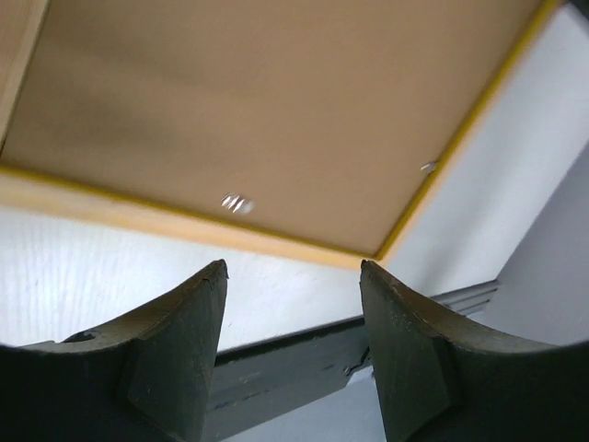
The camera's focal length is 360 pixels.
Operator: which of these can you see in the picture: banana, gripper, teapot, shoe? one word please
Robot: gripper
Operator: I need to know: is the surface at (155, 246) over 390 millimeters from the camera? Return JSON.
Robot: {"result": false}
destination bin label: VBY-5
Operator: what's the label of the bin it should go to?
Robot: bin VBY-5
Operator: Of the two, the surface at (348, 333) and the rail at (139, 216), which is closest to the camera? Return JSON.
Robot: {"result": "rail at (139, 216)"}
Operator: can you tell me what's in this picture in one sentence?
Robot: two dark gripper fingers point toward a flat brown panel with a pale yellowish wooden edge, with a white surface and a dark grey strip nearby.
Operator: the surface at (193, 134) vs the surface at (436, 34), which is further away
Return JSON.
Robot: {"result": "surface at (436, 34)"}
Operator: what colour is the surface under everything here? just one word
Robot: white
